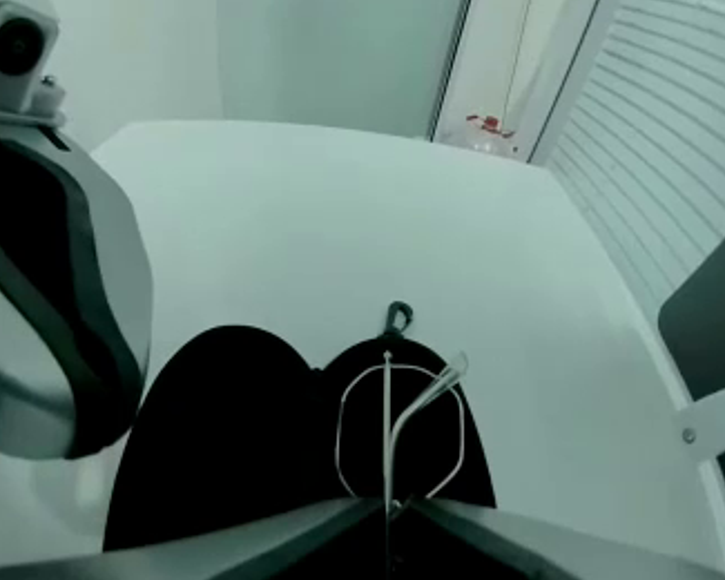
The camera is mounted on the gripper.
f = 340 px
<question>Between point (648,76) and point (494,295), what's the distance?
Options: 530 mm | 100 mm | 304 mm | 175 mm</question>
<answer>304 mm</answer>
<question>Between point (563,518) and point (496,382), what's the distance?
Options: 50 mm | 87 mm | 150 mm | 29 mm</question>
<answer>87 mm</answer>
<question>Between point (494,353) and point (371,507), what's the distance?
Options: 232 mm | 140 mm</question>
<answer>140 mm</answer>
<question>is point (494,295) nearer to camera compared to point (494,353)
Options: No | Yes</question>
<answer>No</answer>
<question>Report the depth value at point (563,518).
Options: 228 mm | 131 mm | 43 mm | 75 mm</question>
<answer>131 mm</answer>
<question>Need depth of point (652,353) from the camera.
Options: 211 mm | 89 mm | 137 mm</question>
<answer>211 mm</answer>
<question>Which is nearest the camera out of point (496,382) and point (648,76)?
Options: point (496,382) | point (648,76)</question>
<answer>point (496,382)</answer>
<question>Find the depth of point (371,507).
Options: 58 mm | 226 mm | 144 mm | 91 mm</question>
<answer>91 mm</answer>
